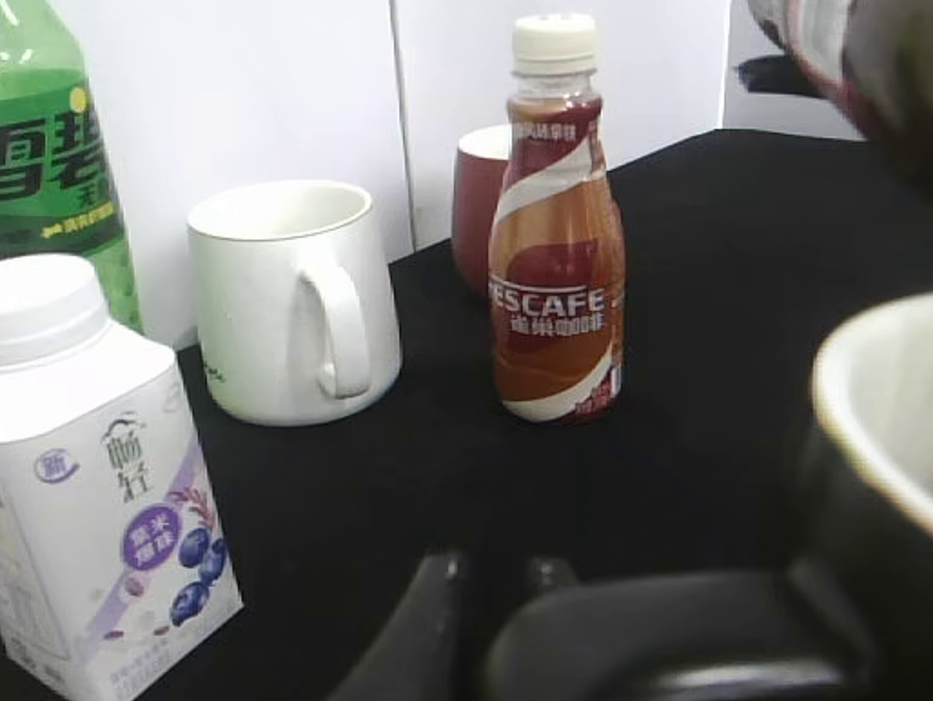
Would the brown coffee bottle near x=558, y=247 make it through a 2 centimeters-wide passage? Return a boolean. False
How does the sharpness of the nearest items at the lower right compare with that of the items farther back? The nearest items at the lower right appear blurry, whereas the items farther back are clearer.
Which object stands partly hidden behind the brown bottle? A red mug.
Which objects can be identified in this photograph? The photograph shows a green bottle, a white carton, a white mug, a red mug, a Nescafe bottle, a dark mug with a pale interior, and part of an unidentified blurry object at the upper right.
How much jaw opening does the white mug near x=284, y=295 require? In cm, please. Round it. Number only. 9
